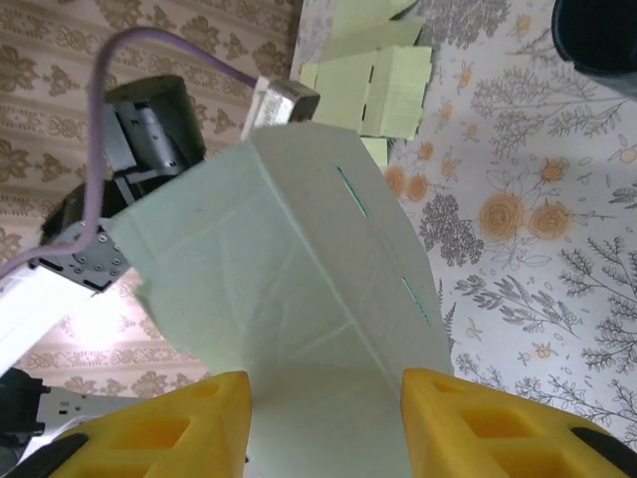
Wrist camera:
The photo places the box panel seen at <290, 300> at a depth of 95 mm.
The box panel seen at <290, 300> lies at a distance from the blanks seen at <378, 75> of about 418 mm.
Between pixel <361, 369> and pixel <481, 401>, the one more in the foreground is pixel <481, 401>.
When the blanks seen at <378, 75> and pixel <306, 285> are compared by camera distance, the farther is the blanks seen at <378, 75>.
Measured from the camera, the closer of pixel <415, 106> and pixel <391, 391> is pixel <391, 391>.
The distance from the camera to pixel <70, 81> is 630 mm.
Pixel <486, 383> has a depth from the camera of 325 mm.
